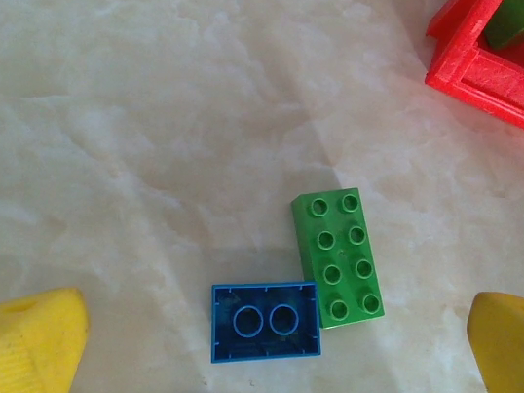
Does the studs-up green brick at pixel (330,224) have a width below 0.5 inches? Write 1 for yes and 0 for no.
0

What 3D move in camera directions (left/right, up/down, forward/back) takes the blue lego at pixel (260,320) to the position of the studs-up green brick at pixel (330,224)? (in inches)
Right 1.3 inches; up 1.5 inches; forward 0.8 inches.

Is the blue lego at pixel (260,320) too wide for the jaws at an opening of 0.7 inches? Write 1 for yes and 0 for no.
1

